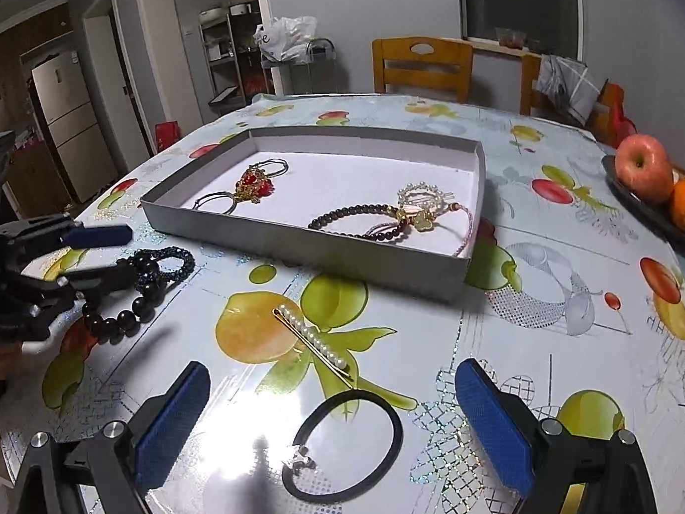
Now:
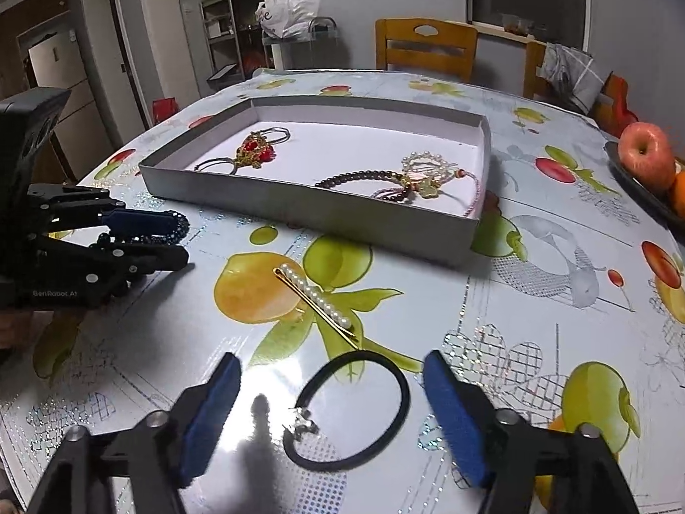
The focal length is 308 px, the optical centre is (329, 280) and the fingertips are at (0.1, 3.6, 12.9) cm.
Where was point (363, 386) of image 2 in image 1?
[357, 424]
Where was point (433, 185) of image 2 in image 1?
[428, 218]
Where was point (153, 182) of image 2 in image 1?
[154, 216]
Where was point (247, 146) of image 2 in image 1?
[246, 180]
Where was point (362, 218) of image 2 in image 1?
[357, 258]
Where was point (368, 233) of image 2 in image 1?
[363, 272]
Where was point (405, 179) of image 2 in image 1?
[400, 213]
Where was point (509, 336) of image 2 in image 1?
[501, 371]
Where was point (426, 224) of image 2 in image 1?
[420, 263]
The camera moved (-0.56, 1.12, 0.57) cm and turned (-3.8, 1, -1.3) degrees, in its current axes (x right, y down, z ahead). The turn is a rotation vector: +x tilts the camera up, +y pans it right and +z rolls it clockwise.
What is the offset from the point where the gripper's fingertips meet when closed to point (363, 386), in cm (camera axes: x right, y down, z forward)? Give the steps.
In image 1: (357, 424)
Lens distortion: small
Corrected for the turn = (357, 424) rotated by (3.8, -1, 1.3) degrees = (348, 400)
Parallax in x = 348 - 363 = -15 px
Pixels from centre = 348 - 329 = 19 px
Depth = (focal length * move right - pixels from centre * move ahead) / parallax = (308 * (-0.56) - 19 * 0.57) / (-15) = (-172.48 - 10.83) / (-15) = -183.31 / (-15) = 12.2 cm
Right of the camera ~ 1.4 cm
Down from the camera ~ 4.4 cm
Offset = (right, down, depth) - fingertips = (1.4, 4.4, 12.2) - (0.1, 3.6, 12.9) = (1.3, 0.8, -0.7) cm
Is that point where the fingertips would close? yes
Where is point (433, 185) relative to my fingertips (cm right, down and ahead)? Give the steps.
In image 1: (428, 218)
Lens distortion: too large to triangulate
Depth ~ 21.5 cm
Right of the camera ~ 7.9 cm
Down from the camera ~ -7.2 cm
Offset = (right, down, depth) - fingertips = (7.9, -7.2, 21.5) - (0.1, 3.6, 12.9) = (7.8, -10.8, 8.6) cm
Is that point where the fingertips would close? no
